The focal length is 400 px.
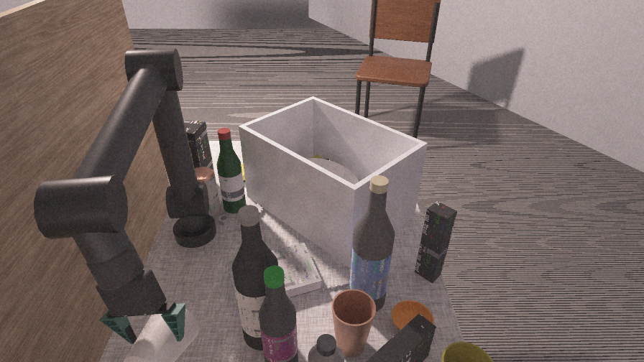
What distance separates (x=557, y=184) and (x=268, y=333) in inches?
87.36

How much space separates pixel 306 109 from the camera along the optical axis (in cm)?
114.2

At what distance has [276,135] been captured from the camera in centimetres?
109.7

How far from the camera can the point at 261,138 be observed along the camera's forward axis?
0.953 m

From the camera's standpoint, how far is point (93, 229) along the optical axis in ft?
1.651

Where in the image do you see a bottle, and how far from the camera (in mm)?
[251, 274], 637 mm

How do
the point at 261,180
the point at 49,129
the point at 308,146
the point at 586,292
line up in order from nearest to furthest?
the point at 49,129 < the point at 261,180 < the point at 308,146 < the point at 586,292

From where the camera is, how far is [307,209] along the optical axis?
0.936 m

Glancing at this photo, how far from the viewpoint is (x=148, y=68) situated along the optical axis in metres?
0.694

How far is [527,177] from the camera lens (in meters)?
2.368

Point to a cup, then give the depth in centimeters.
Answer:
(353,313), 75.1 centimeters

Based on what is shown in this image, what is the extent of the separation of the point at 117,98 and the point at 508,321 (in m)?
1.564

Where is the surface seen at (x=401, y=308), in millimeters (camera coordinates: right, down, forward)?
(160, 257, 812)

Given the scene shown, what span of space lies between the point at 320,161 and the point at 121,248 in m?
0.650

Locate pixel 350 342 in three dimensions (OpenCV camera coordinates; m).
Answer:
(0.049, 0.280, 0.700)

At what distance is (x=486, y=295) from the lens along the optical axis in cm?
166.2

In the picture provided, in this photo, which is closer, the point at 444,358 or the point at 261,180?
the point at 444,358

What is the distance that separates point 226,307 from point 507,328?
1188 mm

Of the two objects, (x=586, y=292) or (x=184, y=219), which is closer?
(x=184, y=219)

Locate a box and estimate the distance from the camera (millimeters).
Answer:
(435,240), 820 millimeters
